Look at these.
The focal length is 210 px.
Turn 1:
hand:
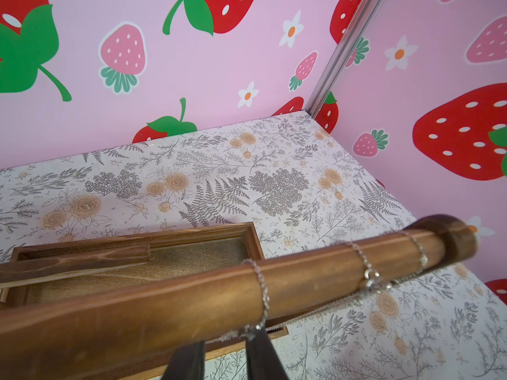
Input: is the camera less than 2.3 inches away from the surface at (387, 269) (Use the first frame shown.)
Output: nope
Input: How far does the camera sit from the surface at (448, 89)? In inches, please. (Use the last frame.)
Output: 19.2
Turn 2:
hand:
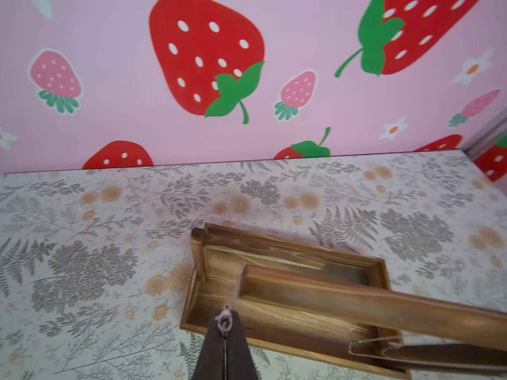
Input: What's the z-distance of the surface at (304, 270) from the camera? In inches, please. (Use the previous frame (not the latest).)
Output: 2.9
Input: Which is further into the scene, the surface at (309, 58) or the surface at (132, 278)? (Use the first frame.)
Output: surface at (309, 58)
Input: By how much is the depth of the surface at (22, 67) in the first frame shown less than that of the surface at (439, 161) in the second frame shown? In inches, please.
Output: 13.5
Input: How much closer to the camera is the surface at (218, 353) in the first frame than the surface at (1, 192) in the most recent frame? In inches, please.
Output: 4.6
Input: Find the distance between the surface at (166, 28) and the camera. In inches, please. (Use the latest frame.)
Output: 11.7
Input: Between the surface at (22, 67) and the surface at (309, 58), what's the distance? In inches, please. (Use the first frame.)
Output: 22.0
